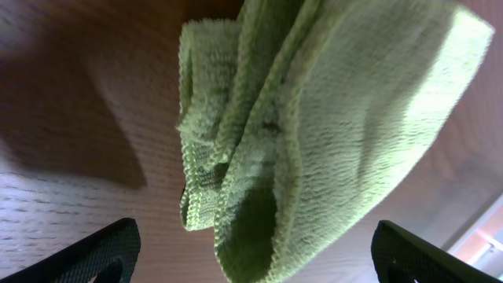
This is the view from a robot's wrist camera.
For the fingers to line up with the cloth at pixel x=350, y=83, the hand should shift 3cm to the right.
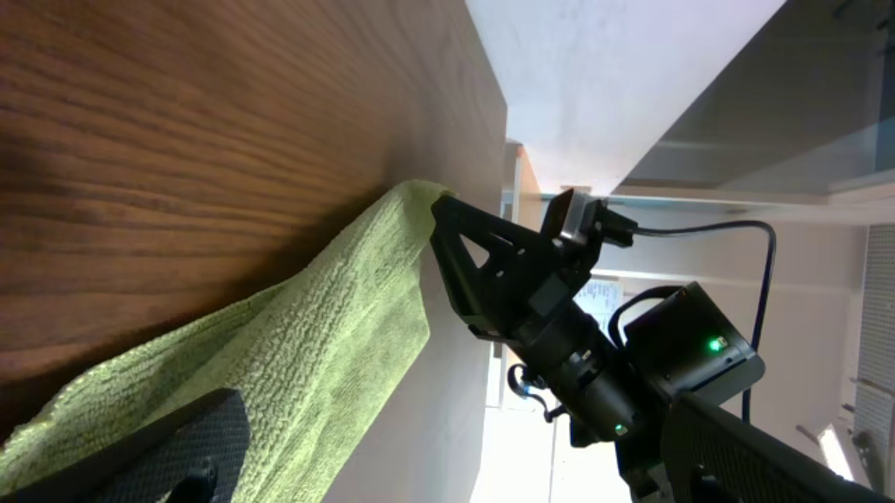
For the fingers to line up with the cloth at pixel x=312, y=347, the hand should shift 6cm to the left.
